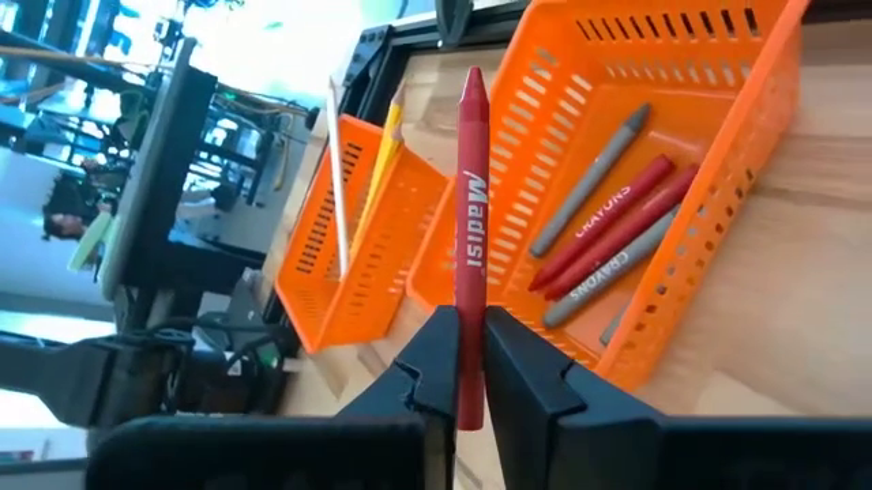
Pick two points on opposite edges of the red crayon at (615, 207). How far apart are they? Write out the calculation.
True span ≈ 8.6 cm
Edge pixels: (529, 287), (668, 159)
Span in the image = sqrt((668 - 529)^2 + (287 - 159)^2) = 189 px
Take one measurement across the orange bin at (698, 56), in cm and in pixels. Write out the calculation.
True span ≈ 11.5 cm
Edge pixels: (498, 76), (739, 208)
Span in the image = sqrt((739 - 498)^2 + (208 - 76)^2) = 275 px
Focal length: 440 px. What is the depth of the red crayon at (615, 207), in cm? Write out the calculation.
Distance = focal length * true span / span in the image = 440 * 8.6 / 189 = 20.0 cm
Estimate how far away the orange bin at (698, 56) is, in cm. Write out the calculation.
Distance = focal length * true span / span in the image = 440 * 11.5 / 275 = 18.4 cm
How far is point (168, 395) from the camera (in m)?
0.384
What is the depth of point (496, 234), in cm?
23.3
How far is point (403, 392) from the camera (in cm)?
6.5
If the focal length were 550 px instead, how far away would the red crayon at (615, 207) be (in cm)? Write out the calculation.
Distance = focal length * true span / span in the image = 550 * 8.6 / 189 = 25.0 cm
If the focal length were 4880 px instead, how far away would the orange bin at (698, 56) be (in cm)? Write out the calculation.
Distance = focal length * true span / span in the image = 4880 * 11.5 / 275 = 204.1 cm
